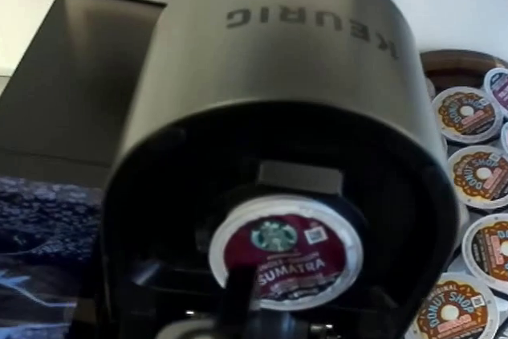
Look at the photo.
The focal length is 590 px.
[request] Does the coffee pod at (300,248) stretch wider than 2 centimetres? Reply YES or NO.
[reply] YES
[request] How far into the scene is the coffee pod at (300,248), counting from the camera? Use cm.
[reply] 19.0
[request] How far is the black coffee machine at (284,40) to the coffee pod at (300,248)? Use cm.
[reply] 6.4
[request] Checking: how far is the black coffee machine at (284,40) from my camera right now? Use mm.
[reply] 176
